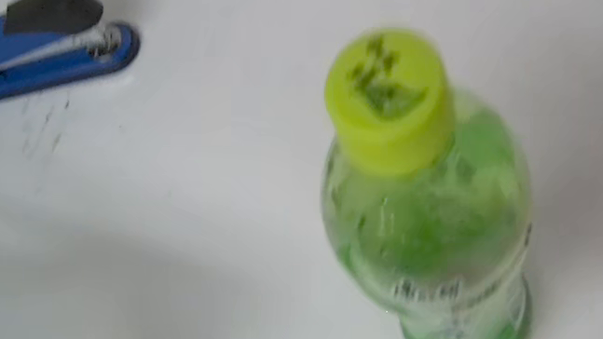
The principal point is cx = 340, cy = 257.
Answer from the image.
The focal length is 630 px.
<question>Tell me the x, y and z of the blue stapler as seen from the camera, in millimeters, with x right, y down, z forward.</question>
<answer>(-220, -141, 446)</answer>
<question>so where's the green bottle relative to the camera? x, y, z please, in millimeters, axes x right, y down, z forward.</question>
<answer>(22, -21, 194)</answer>
